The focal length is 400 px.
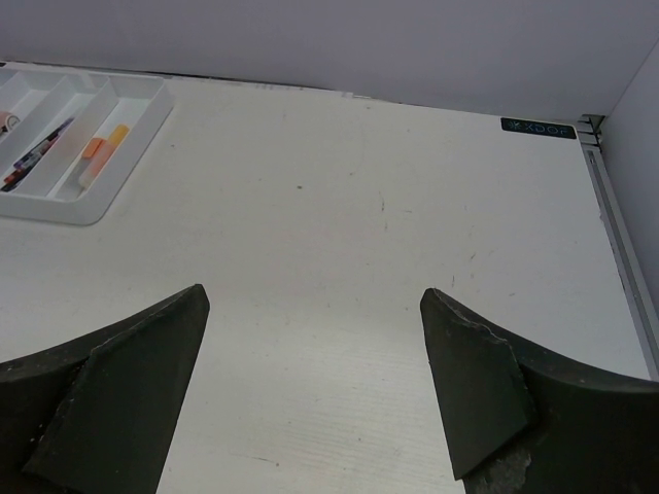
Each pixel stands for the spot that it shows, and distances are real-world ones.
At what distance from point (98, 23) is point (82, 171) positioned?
32.0 cm

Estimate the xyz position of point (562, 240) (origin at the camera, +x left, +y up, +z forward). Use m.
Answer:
(-0.280, 0.015, 0.481)

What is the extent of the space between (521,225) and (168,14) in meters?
0.627

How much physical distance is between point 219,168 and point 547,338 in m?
0.449

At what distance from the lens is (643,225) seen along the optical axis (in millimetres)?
504

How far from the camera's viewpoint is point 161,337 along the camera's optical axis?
11.2 centimetres

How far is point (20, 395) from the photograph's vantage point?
0.201 ft

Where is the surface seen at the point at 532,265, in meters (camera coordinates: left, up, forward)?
(-0.232, -0.014, 0.459)

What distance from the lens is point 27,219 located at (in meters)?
0.498

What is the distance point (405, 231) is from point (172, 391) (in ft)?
1.308

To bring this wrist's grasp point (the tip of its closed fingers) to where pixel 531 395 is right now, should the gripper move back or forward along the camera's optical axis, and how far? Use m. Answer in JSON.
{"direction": "back", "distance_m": 0.078}

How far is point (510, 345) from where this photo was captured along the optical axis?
0.304 feet

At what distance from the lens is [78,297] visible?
432 millimetres

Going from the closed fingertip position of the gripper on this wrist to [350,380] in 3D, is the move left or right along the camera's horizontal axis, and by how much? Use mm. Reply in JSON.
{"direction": "right", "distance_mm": 26}

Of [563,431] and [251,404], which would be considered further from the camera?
[251,404]

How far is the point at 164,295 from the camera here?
1.424 ft

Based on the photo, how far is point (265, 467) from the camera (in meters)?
0.336

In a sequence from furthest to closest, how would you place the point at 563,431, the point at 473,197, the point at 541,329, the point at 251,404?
the point at 473,197 → the point at 541,329 → the point at 251,404 → the point at 563,431

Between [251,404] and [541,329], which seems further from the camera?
[541,329]

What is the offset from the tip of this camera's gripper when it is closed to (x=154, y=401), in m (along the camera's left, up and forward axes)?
(0.041, -0.024, -0.040)

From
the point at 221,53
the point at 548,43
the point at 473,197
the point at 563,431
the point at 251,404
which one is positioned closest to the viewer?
the point at 563,431

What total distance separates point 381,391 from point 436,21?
0.517 meters

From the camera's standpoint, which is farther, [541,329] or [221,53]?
[221,53]

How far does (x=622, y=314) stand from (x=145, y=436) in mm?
479

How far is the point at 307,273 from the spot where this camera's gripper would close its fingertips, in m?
0.304

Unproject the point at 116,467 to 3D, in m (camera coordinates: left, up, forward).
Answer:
(0.048, -0.048, 0.090)

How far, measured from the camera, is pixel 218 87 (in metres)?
0.672
